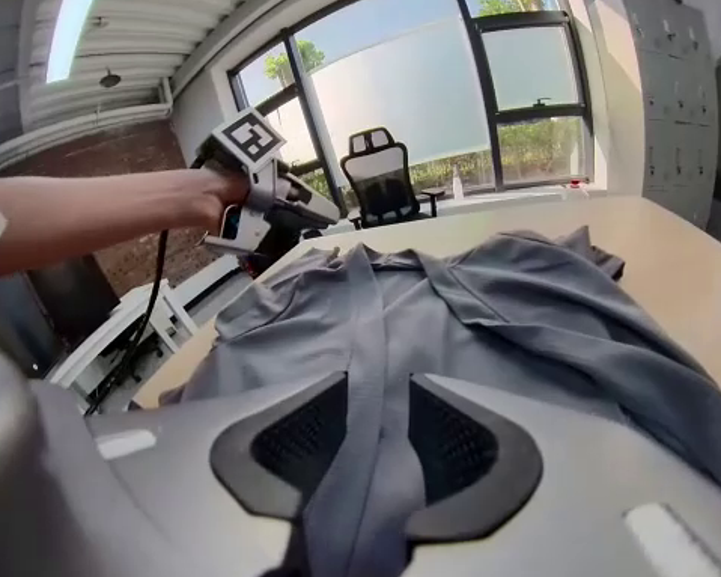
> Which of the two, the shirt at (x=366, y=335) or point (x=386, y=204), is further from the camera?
Farther: point (x=386, y=204)
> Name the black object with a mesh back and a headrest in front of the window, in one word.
Chair
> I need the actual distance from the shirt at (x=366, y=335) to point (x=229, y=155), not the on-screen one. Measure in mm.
approx 242 mm
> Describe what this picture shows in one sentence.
A gripper holds part of a grey garment spread on a light-coloured table, while a person's arm holds another device with a black-and-white square marker on it, in a room with large windows.
